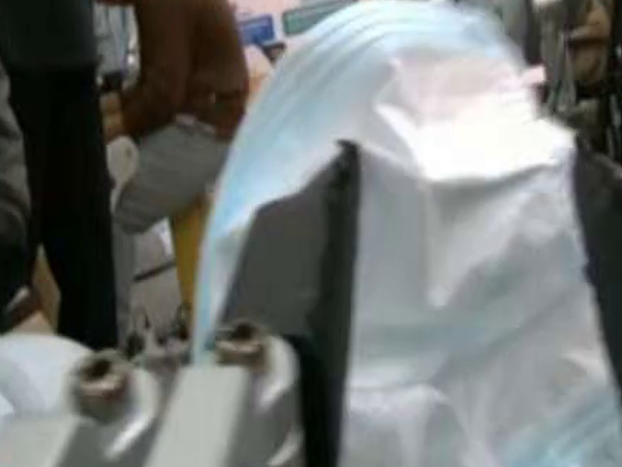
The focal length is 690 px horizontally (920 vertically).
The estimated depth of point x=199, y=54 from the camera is 2.1 m.
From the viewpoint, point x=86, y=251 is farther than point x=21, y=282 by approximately 0.5 m.
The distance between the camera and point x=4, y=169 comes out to 1.1 m.
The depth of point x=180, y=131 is 2.1 m.
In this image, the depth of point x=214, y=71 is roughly 2.2 m.
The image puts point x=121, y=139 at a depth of 2.1 m.
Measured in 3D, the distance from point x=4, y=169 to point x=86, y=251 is 0.5 m.
